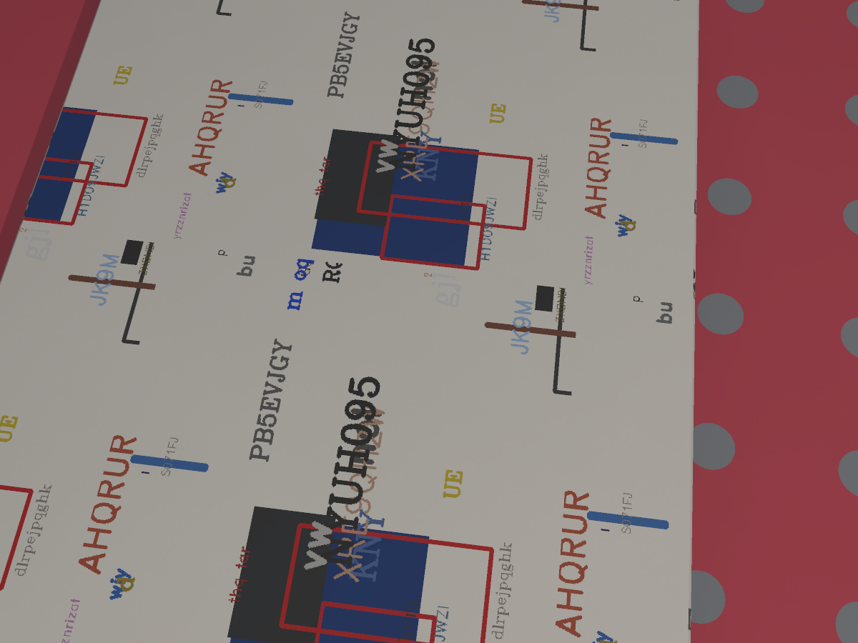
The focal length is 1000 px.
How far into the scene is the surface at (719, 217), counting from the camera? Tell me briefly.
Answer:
The estimated depth of the surface at (719, 217) from the camera is 37.5 cm.
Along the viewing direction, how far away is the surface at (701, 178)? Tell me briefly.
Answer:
Seen from the camera, the surface at (701, 178) lies at a depth of 38.3 cm.
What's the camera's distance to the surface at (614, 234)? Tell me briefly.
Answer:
The estimated depth of the surface at (614, 234) from the camera is 30.5 cm.
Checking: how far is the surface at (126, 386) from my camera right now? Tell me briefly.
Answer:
From the viewpoint of this photo, the surface at (126, 386) is 28.3 cm away.
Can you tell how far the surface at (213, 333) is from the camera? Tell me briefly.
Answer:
The surface at (213, 333) is at a depth of 29.0 cm.
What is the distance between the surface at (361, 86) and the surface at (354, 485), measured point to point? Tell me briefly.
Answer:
The 3D distance between the surface at (361, 86) and the surface at (354, 485) comes to 13.6 cm.
